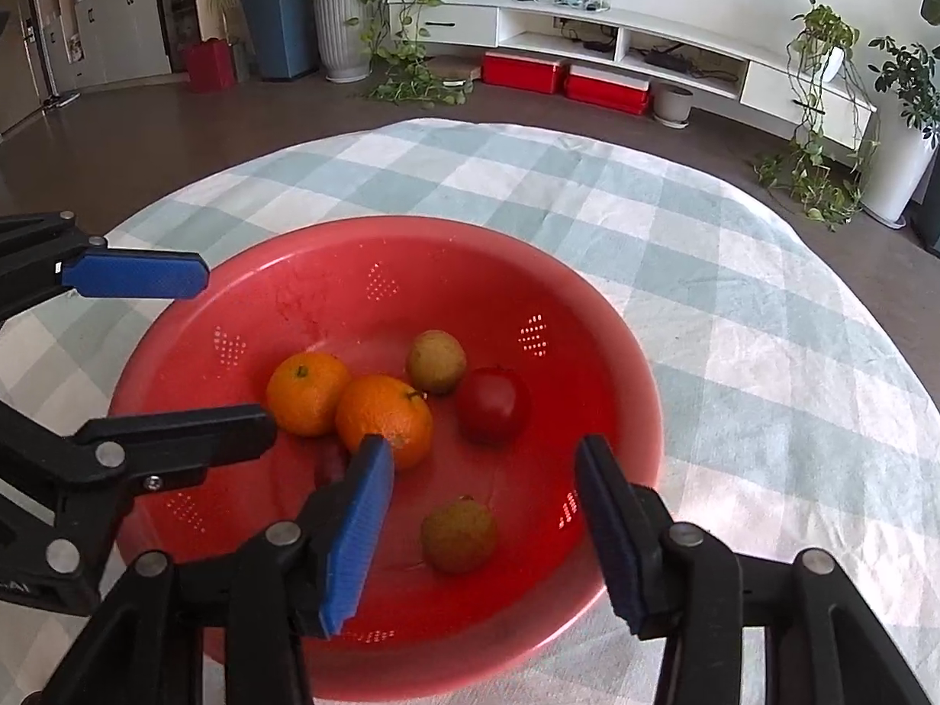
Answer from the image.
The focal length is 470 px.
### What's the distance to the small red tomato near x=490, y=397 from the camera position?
About 18.7cm from the camera.

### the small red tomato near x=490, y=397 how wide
roughly 3.0cm

